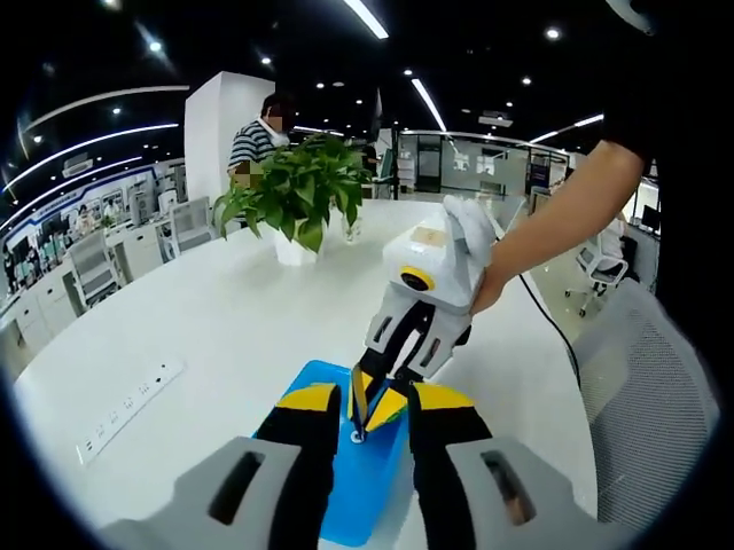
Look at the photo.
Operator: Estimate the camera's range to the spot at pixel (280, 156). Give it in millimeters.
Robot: 519 millimeters
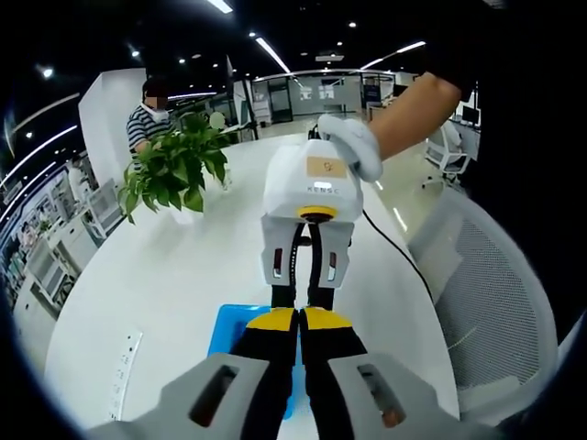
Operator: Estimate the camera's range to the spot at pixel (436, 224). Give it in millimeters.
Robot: 321 millimeters
